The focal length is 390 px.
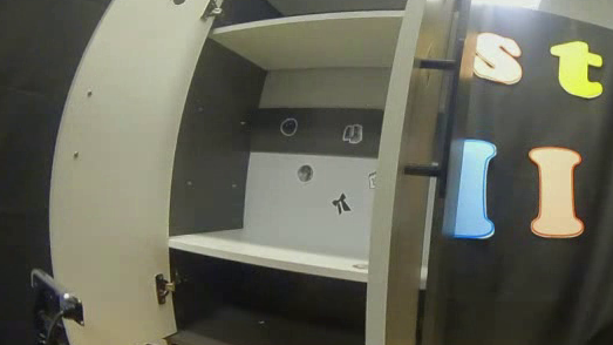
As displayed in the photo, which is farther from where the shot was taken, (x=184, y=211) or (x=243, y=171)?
(x=243, y=171)

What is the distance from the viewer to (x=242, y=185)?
0.912 metres

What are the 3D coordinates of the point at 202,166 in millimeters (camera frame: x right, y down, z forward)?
(-227, -21, 780)

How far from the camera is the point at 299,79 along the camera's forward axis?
919mm

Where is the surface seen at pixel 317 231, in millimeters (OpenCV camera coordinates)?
(22, 149, 845)

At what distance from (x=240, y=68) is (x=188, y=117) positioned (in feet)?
0.678

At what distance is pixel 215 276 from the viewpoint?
858 mm

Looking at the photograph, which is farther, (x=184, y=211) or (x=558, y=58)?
(x=558, y=58)

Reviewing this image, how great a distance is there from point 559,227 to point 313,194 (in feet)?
2.104

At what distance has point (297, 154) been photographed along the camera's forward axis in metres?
0.889

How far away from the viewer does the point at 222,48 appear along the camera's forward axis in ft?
2.537

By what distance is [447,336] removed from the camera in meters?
0.856

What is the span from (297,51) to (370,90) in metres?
0.205

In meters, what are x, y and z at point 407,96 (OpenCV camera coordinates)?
(0.067, -0.061, 0.252)

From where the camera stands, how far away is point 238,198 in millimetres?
907

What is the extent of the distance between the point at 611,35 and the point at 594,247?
2.796 ft

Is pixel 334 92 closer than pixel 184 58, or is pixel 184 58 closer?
pixel 184 58

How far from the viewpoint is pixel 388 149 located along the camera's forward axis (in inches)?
9.77

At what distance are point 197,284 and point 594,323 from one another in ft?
3.395

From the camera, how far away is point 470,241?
0.865 m

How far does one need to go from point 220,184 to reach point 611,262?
3.374ft
